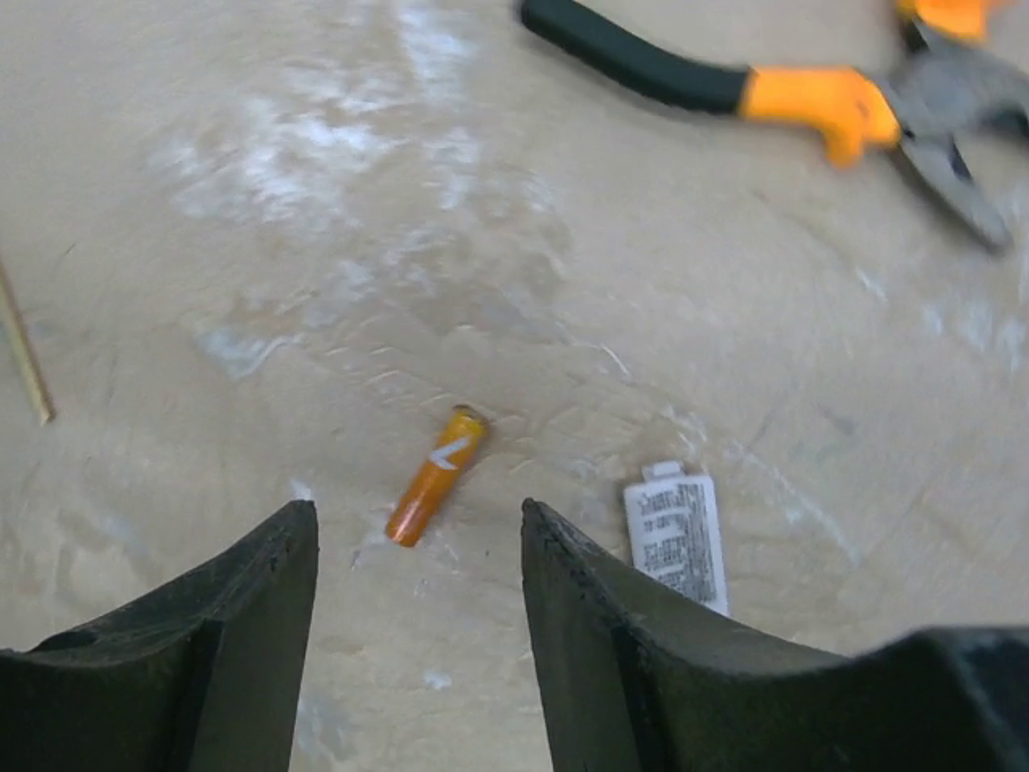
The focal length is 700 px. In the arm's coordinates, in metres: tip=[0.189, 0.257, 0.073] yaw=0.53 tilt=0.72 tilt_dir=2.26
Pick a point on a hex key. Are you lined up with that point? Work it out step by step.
Hex key: pixel (8, 322)
Spot straight below the gripper: (443, 471)
Gap right in the picture ~ -0.132 m
Gap up in the picture ~ 0.041 m
Picture right, in the arm's axes = (cos(yaw), sin(yaw)) = (cos(0.53), sin(0.53)) = (0.863, 0.506)
Picture up, in the arm's axes = (-sin(yaw), cos(yaw)) = (-0.506, 0.863)
Move = gap right * picture right + gap up * picture up = -0.132 * (0.863, 0.506) + 0.041 * (-0.506, 0.863) = (-0.135, -0.031) m
Goal = tip + move = (0.189, 0.257) + (-0.135, -0.031) = (0.054, 0.226) m
Length of the move = sqrt((-0.135)**2 + (-0.031)**2) = 0.139 m
Lined up (within 0.02 m)? 0.139 >= 0.02, so no
